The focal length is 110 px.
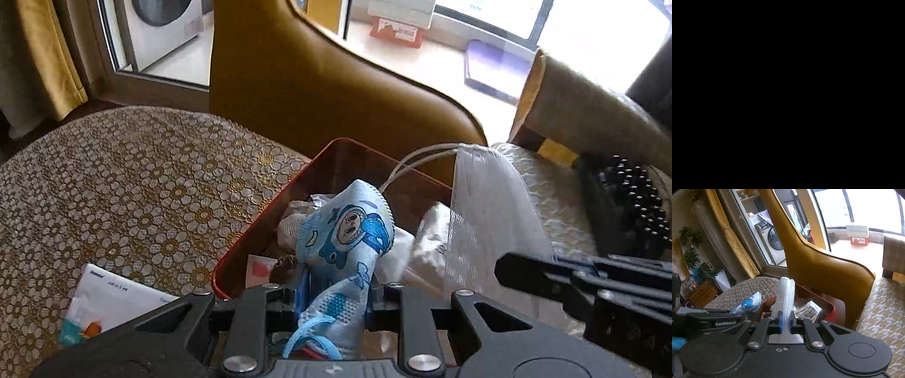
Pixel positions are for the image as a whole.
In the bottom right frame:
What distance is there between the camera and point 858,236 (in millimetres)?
1447

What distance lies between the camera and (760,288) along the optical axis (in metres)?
0.531

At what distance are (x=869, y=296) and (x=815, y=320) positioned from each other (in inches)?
12.39

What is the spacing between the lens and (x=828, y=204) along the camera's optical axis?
1.608m

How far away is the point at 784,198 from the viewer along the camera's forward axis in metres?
1.697

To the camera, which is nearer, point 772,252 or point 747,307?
point 747,307

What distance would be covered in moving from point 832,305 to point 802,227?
249.1 cm

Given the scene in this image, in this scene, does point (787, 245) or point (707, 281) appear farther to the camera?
point (707, 281)

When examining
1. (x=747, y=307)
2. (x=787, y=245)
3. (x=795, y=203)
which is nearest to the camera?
(x=747, y=307)

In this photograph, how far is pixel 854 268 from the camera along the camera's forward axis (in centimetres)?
46.4

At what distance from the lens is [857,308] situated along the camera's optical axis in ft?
1.553

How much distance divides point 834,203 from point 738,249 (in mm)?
2020

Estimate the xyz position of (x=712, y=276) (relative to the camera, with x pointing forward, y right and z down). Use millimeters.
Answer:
(1505, -1246, -196)

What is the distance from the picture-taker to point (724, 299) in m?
0.606

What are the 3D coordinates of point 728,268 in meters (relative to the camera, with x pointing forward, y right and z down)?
(1.712, -1.024, -0.345)

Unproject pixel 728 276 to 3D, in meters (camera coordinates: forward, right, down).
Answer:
(1.849, -1.093, -0.225)

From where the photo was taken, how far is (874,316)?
0.843ft

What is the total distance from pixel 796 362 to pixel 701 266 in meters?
2.086

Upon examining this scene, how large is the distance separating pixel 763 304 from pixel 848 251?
1749 mm

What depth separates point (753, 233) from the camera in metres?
1.404

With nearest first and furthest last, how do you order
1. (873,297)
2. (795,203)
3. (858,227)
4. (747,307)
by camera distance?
(747,307)
(873,297)
(858,227)
(795,203)

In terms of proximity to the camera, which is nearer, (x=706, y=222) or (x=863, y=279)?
(x=863, y=279)

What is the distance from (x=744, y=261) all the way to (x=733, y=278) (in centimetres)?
53.7
